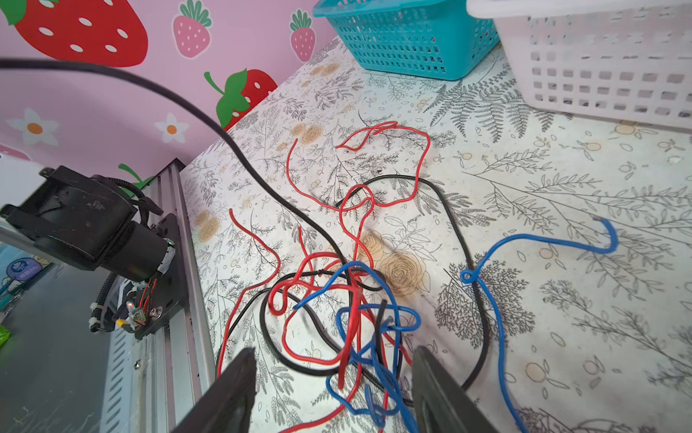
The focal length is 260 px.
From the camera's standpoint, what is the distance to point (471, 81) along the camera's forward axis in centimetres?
31.1

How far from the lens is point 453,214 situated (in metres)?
0.227

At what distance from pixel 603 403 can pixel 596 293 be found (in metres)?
0.054

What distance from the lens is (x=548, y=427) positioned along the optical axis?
5.49 inches

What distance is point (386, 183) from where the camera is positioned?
0.278 metres

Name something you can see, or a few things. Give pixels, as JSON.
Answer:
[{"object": "knot", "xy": [358, 310]}]

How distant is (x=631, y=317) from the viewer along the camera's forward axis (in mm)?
150

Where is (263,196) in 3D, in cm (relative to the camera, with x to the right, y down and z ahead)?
(-11.7, -2.7, 36.1)

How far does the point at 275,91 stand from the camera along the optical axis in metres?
0.557

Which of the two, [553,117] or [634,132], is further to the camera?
[553,117]

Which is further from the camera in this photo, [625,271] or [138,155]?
[138,155]

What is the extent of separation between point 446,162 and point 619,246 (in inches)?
5.24

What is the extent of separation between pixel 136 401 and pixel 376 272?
26.6 centimetres

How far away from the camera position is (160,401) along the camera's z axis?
242 millimetres

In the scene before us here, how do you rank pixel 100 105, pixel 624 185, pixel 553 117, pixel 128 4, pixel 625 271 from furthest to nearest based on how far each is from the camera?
pixel 100 105 → pixel 128 4 → pixel 553 117 → pixel 624 185 → pixel 625 271

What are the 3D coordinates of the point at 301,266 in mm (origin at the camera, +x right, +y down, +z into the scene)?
(-42, 43, 241)

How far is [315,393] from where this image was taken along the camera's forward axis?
192 millimetres

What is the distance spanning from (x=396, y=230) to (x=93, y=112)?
1.993 feet
